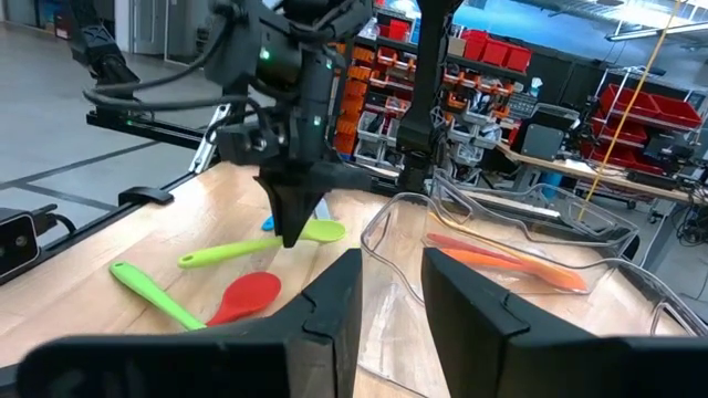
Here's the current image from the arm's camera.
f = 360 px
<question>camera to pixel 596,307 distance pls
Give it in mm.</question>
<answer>Depth: 465 mm.</answer>
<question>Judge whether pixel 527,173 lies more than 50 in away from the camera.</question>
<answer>yes</answer>
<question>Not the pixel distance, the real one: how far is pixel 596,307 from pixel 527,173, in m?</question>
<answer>Best guess: 2.259 m.</answer>
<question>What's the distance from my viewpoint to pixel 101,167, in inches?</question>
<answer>Roughly 94.7 in.</answer>
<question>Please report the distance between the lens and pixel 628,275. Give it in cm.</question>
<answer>Approximately 58.5 cm.</answer>
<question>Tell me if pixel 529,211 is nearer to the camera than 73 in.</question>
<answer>yes</answer>
